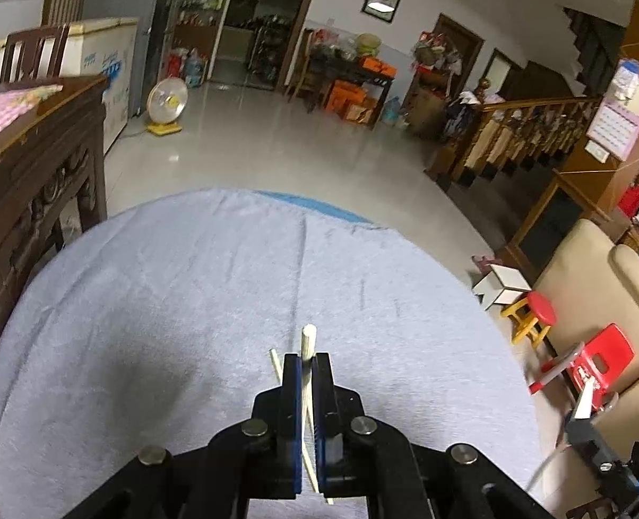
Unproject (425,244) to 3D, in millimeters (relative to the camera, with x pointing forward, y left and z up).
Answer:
(2085, -703, 105)

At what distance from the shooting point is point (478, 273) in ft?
6.695

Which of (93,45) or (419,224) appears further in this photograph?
(419,224)

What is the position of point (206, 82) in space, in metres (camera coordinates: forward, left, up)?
(3.621, 1.426, 2.340)

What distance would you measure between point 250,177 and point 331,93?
240.2cm

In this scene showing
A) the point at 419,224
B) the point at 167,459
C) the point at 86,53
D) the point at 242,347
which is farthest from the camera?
the point at 419,224

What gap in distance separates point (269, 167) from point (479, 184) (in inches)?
80.76

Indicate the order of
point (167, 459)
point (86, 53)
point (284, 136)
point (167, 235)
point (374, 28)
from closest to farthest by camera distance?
point (167, 459) → point (167, 235) → point (86, 53) → point (284, 136) → point (374, 28)

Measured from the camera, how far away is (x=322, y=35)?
346.0cm

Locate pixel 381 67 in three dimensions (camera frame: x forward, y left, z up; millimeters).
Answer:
(3354, -768, 2291)

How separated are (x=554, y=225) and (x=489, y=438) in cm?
223.5

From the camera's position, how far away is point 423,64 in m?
4.029

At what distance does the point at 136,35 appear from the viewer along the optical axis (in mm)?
1662

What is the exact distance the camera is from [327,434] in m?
0.078

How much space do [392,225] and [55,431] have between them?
2085 mm

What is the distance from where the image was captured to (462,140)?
2.863m

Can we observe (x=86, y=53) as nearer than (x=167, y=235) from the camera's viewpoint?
No

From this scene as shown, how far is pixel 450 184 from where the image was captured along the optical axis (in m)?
2.958

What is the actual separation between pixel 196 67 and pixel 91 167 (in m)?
3.435

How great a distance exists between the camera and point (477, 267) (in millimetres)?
2099

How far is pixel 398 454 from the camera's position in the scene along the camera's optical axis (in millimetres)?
65

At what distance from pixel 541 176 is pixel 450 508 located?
3621mm

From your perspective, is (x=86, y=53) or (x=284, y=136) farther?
(x=284, y=136)
